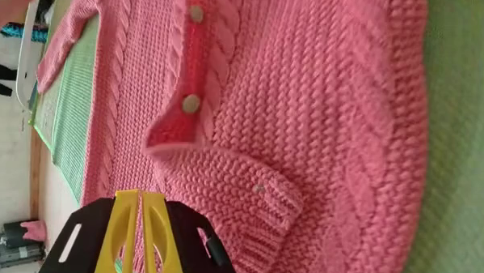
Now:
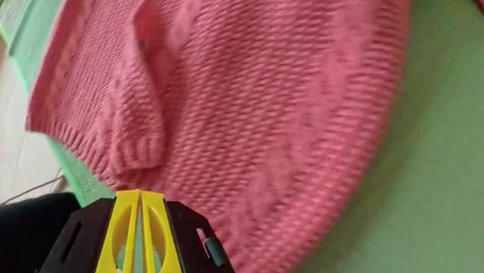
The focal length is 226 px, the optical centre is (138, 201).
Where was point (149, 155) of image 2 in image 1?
out of view
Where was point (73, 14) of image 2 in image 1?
[101, 134]
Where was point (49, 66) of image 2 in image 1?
[92, 186]
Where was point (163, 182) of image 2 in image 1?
out of view
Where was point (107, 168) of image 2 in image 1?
out of view
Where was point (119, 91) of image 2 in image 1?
hidden
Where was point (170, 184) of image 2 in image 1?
out of view
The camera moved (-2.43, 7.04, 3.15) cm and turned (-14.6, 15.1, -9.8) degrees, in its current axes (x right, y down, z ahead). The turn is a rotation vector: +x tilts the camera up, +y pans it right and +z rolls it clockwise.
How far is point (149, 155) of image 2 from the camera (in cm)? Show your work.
Same point in image 1: out of view, so can't triangulate
Estimated depth ≈ 22.0 cm
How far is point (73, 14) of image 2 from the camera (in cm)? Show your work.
Same point in image 1: (101, 134)
Lens distortion: too large to triangulate
Estimated depth ≈ 27.2 cm
